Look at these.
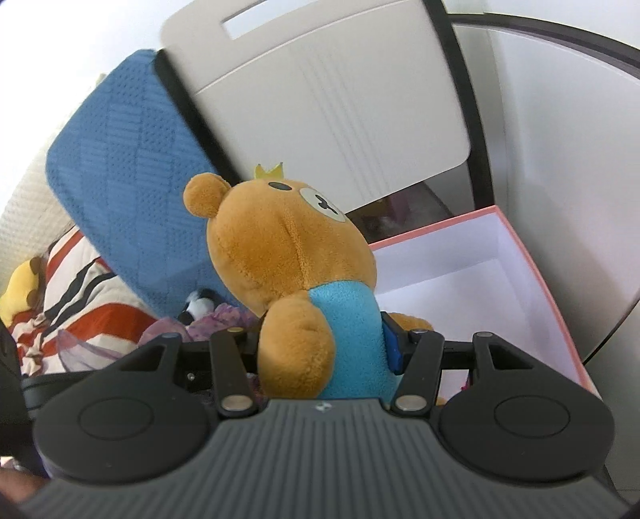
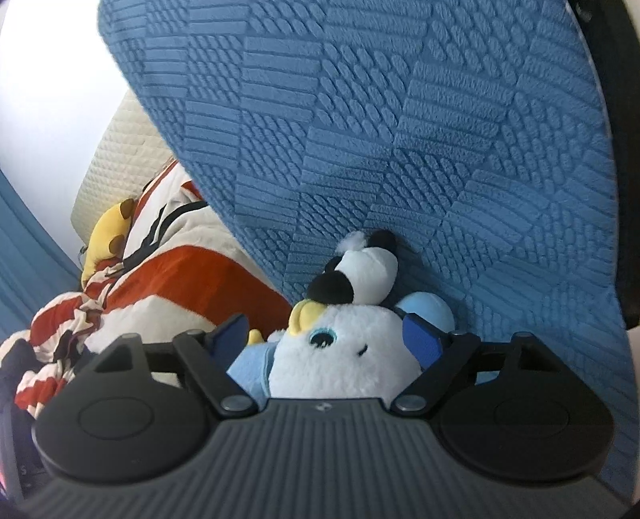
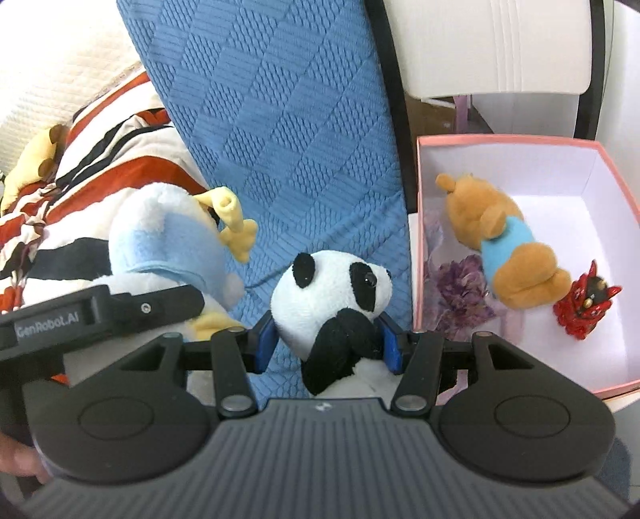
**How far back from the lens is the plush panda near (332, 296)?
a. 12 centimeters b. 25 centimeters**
a.

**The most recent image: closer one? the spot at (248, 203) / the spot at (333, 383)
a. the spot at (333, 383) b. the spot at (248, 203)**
a.

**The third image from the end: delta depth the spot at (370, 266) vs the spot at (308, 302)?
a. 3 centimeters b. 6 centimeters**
a.

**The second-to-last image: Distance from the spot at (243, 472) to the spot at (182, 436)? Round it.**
2 centimeters.

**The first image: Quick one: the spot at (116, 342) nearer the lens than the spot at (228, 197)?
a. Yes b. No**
b.

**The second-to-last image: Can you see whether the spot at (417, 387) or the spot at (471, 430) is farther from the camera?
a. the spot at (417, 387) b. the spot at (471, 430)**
a.

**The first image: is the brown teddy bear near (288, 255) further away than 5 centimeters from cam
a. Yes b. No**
a.

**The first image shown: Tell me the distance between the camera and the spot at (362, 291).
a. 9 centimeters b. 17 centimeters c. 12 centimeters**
c.

